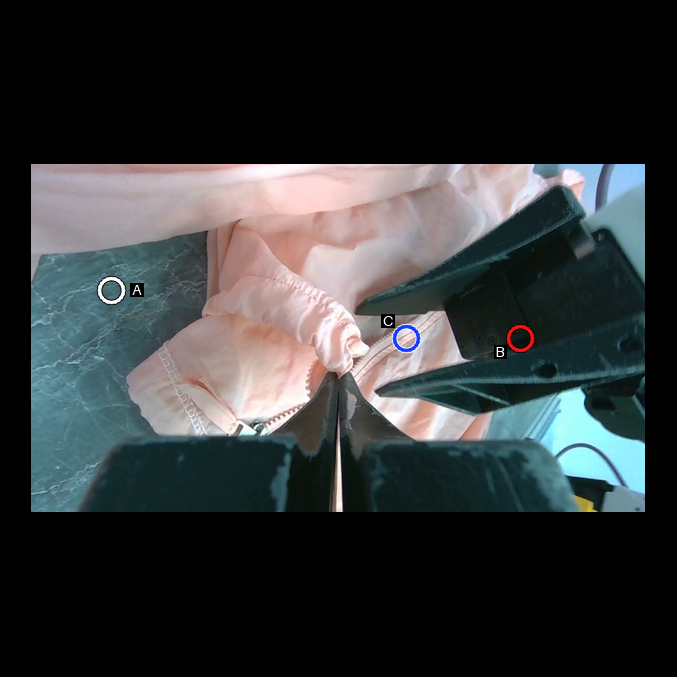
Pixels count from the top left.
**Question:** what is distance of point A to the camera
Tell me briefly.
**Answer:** The camera is 139 mm from point A.

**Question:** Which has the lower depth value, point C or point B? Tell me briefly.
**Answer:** I'd say point B.

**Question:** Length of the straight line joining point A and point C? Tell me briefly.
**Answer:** My estimate is 207 mm.

